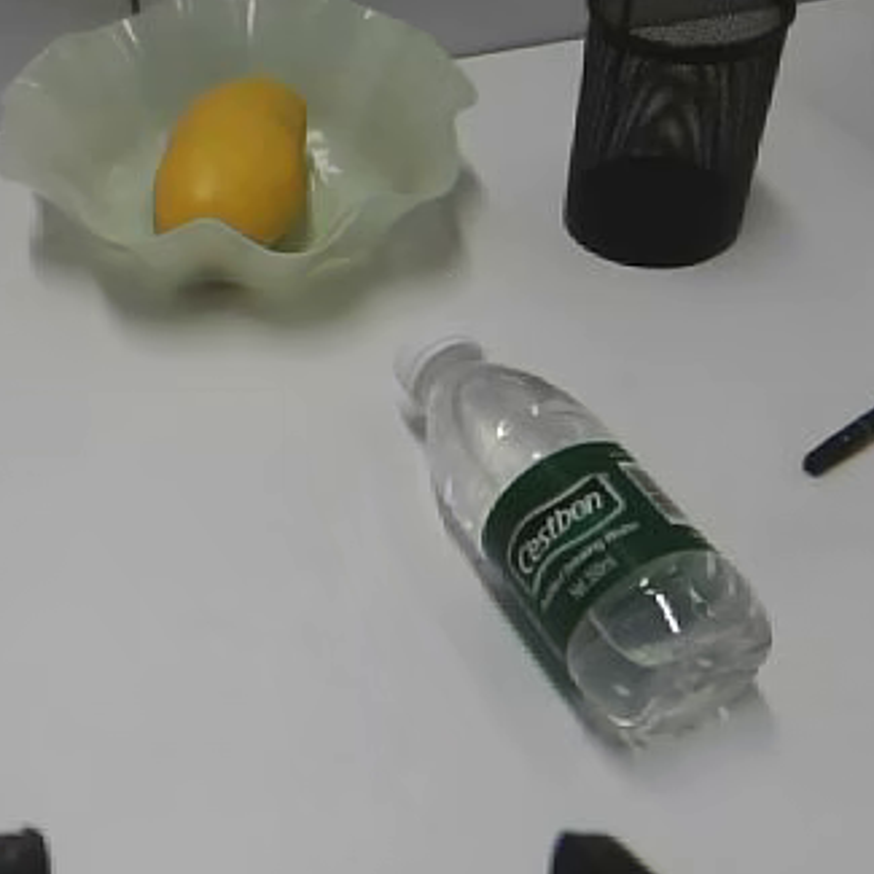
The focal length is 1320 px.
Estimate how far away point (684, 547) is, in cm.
40.0
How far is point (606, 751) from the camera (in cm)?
41.7
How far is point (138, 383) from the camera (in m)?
0.548
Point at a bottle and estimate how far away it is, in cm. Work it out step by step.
Location: (654, 627)
Endpoints: (499, 579), (641, 469)
Apparent span = sqrt((641 - 499)^2 + (579 - 469)^2) = 180 px
Physical span: about 5.7 cm
Distance from the camera = focal length * physical span / apparent span = 1320 * 5.7 / 180 = 41.8 cm
